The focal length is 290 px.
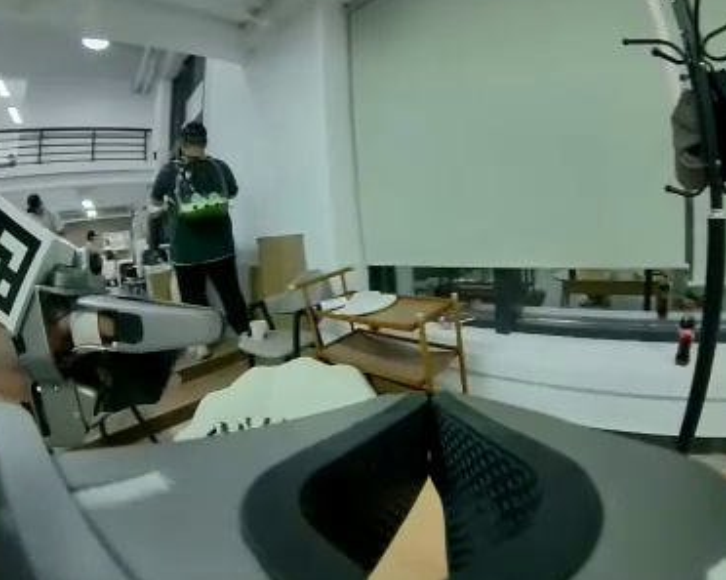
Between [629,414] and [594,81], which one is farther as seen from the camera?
[629,414]

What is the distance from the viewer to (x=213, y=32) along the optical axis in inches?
71.72

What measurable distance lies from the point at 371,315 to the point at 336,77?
4.836ft

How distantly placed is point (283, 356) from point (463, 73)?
1625 millimetres

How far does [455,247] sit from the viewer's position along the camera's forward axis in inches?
55.51

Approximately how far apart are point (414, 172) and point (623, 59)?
1.116 metres

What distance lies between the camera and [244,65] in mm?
2165

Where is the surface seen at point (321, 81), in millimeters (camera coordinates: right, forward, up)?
(-306, 1543, 1227)

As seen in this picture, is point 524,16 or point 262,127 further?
point 262,127

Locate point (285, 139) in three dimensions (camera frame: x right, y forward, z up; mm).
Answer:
(-564, 1900, 1004)

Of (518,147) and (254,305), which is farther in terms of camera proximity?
(254,305)

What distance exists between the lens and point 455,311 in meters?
1.099

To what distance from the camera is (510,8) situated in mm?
857

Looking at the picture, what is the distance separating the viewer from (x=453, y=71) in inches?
45.18

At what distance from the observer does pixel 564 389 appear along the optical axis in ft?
3.311

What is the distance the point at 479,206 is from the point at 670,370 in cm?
106.8

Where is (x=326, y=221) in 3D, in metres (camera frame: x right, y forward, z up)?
(-0.222, 1.762, 0.402)

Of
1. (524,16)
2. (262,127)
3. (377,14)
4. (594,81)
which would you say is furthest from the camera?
(262,127)

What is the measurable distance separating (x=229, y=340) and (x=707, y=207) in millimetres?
2978

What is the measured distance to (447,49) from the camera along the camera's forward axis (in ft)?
3.714

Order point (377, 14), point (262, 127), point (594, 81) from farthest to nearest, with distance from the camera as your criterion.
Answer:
point (262, 127)
point (377, 14)
point (594, 81)

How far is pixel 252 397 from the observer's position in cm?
127.0

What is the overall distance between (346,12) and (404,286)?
1.959m
